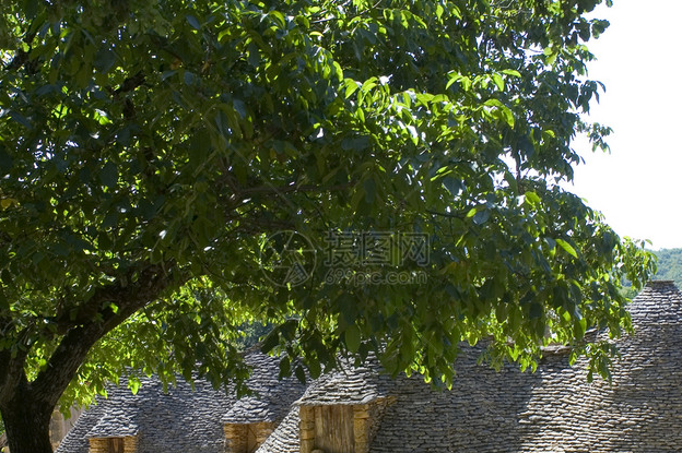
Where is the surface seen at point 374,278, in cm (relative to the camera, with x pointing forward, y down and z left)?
(548, 35, -22)

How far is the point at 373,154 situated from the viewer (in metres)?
5.48

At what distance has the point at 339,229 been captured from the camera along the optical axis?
21.0 feet

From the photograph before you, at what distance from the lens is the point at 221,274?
310 inches

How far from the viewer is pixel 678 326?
20730 mm

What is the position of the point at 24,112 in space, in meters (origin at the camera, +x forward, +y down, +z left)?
(6.49, -0.88, 2.45)

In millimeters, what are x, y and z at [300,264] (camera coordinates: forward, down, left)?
(6596, 305, 326)

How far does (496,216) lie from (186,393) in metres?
25.0

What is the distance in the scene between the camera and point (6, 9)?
5.31 m

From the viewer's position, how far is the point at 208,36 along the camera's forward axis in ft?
18.2

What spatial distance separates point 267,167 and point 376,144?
1069 millimetres

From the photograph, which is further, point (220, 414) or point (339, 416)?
point (220, 414)

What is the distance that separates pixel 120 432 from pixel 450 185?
23.9 meters

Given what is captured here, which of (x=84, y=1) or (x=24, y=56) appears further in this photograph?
(x=24, y=56)

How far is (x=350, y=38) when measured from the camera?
696 centimetres

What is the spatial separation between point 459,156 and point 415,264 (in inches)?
30.8

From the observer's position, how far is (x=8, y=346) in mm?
8608

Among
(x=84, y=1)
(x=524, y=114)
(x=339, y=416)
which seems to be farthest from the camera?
(x=339, y=416)

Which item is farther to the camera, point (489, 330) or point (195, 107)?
point (489, 330)

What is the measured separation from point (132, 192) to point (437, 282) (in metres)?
3.01

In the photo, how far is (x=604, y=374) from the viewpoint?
34.5 ft

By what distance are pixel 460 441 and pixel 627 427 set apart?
393 centimetres

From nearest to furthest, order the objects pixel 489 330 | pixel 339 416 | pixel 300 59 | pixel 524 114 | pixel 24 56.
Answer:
pixel 300 59 → pixel 24 56 → pixel 524 114 → pixel 489 330 → pixel 339 416
